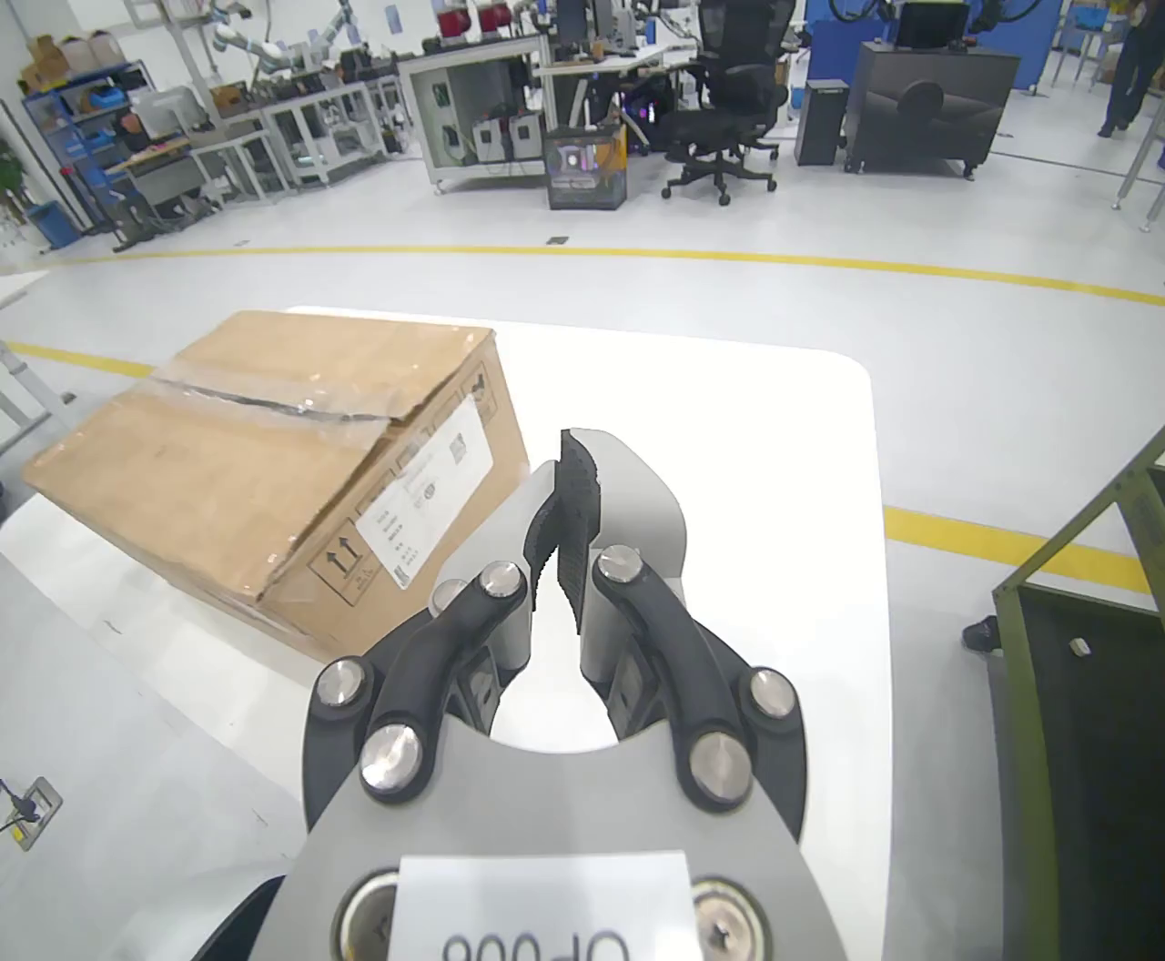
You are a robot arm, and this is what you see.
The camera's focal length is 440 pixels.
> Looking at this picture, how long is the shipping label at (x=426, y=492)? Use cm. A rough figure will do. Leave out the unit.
12
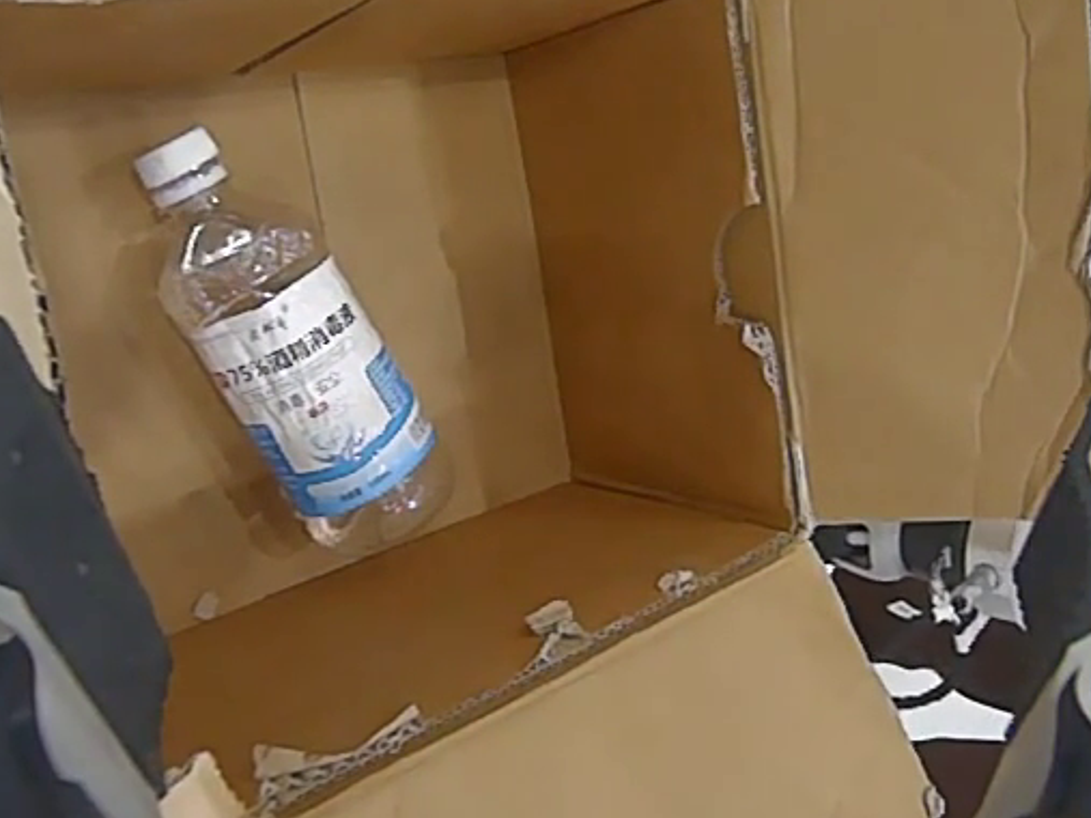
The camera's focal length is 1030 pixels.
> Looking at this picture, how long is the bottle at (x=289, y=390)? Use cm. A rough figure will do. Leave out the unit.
14
